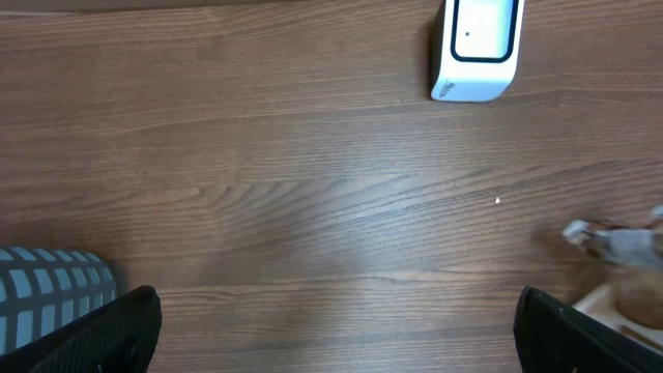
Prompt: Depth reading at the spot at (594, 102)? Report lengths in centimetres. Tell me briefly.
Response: 44.6 cm or so.

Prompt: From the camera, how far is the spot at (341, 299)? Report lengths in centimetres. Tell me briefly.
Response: Close to 40.8 cm.

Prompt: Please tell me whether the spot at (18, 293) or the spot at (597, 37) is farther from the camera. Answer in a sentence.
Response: I think the spot at (597, 37).

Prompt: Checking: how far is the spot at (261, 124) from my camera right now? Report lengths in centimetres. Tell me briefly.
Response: 44.0 cm from the camera.

